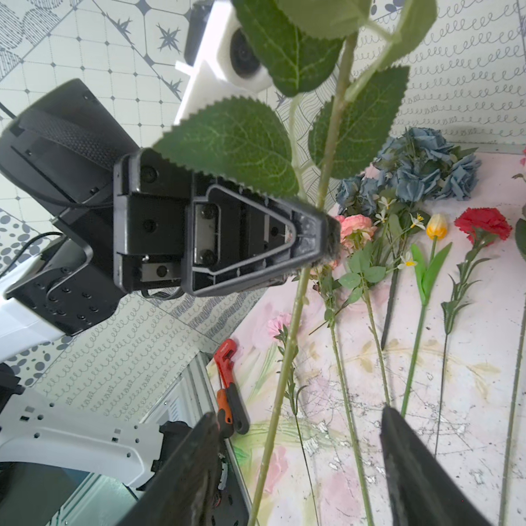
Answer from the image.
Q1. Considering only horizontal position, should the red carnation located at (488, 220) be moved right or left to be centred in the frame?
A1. left

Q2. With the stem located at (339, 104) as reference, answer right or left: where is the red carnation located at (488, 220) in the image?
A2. right

